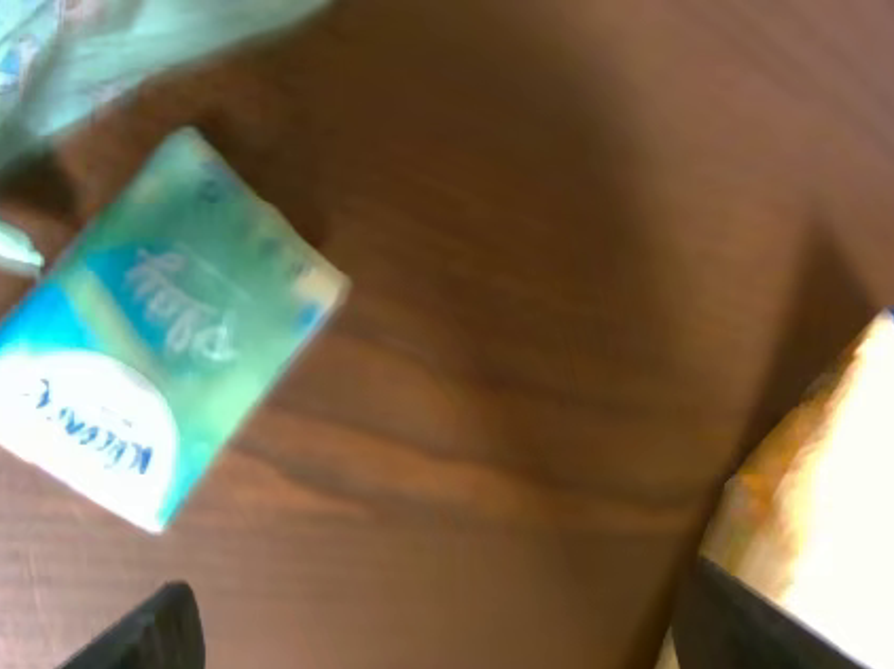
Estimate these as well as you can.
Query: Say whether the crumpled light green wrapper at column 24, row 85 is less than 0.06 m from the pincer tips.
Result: Nope.
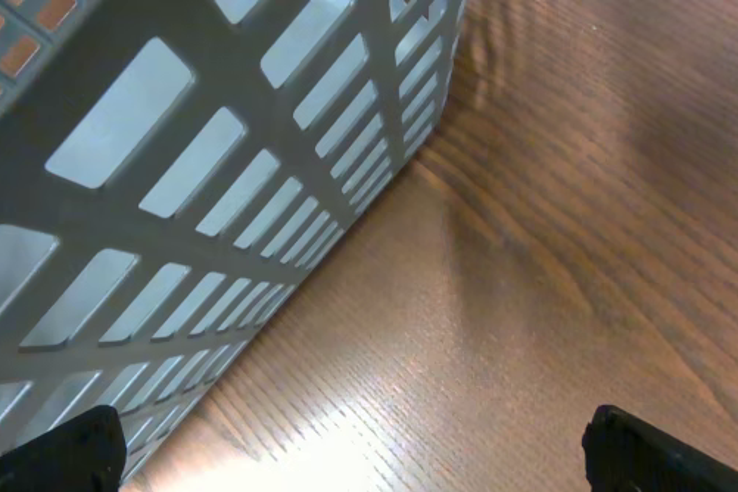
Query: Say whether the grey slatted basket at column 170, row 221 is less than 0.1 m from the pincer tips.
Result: Yep.
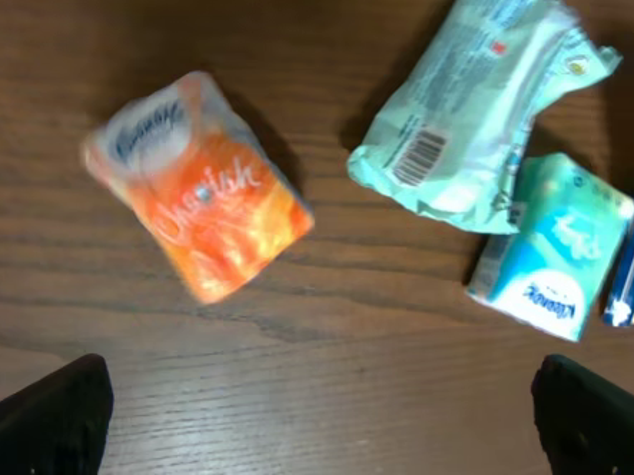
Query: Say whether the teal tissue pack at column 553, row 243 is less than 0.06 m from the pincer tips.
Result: Nope.
